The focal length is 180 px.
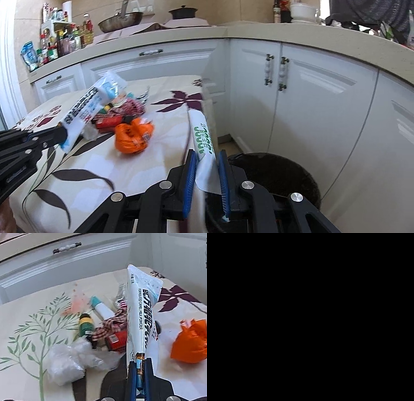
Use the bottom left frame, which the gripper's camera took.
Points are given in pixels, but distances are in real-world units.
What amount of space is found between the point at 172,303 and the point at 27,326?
0.275 meters

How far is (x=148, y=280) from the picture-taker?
172 mm

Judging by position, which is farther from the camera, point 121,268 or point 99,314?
point 121,268

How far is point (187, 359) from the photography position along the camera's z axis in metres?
0.162

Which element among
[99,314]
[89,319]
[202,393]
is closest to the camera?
[202,393]

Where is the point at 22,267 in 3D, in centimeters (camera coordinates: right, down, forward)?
(-32.3, -19.1, 63.8)

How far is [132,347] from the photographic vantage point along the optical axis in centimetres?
12.2

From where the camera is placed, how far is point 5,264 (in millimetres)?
602

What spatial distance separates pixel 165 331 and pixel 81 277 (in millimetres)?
593

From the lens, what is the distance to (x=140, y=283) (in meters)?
0.161

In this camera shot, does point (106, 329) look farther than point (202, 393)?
Yes

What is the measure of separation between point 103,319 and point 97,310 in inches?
1.13

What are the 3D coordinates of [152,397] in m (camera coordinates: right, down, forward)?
(0.023, 0.040, 0.080)

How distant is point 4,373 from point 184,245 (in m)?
0.729

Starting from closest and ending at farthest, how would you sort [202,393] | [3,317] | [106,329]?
[202,393] → [106,329] → [3,317]

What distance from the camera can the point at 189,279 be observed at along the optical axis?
0.690 metres

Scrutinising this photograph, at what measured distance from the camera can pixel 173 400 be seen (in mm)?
71

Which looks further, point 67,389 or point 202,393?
point 67,389

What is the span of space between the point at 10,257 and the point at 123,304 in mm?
558

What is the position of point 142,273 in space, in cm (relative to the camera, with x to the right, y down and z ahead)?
(3.9, -4.6, 17.9)

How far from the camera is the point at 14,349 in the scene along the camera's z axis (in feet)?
0.898

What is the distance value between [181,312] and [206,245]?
16.28 inches

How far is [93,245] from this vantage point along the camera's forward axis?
723 mm
